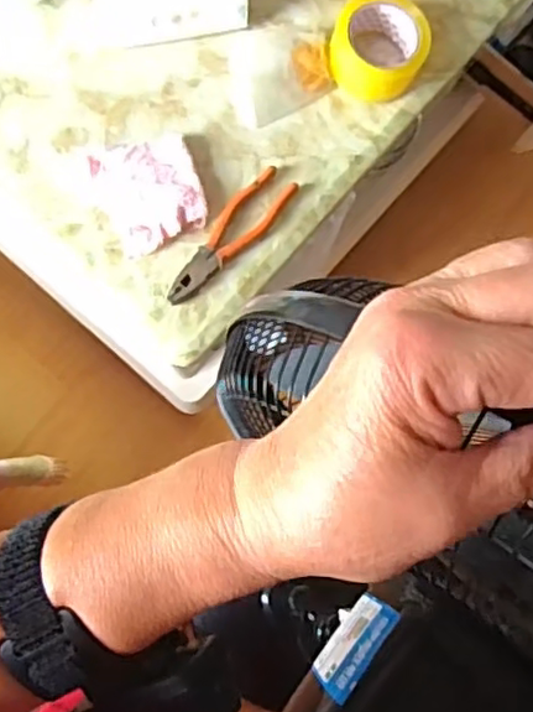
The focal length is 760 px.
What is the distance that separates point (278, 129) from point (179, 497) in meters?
0.72

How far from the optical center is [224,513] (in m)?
0.24

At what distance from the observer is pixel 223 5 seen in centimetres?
86.8

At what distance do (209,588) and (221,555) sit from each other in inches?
0.56

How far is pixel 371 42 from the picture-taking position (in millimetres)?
918

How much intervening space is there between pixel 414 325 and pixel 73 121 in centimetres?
77.2

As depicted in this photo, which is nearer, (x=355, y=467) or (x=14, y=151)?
(x=355, y=467)

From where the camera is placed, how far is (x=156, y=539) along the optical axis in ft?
0.80

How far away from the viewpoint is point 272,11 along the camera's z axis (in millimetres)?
937

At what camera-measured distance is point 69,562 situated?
0.25m

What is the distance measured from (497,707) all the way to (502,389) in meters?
0.22

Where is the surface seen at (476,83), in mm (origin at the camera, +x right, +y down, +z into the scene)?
(331, -424, 1272)

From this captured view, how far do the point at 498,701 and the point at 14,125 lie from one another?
791mm

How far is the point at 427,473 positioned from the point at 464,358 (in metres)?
0.03

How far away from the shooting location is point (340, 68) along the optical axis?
904mm

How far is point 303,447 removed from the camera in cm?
22.5

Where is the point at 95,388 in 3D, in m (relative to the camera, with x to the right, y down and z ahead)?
(-0.300, 0.062, 1.307)

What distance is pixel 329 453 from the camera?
8.52 inches

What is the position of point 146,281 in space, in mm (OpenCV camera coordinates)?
(-135, -78, 848)
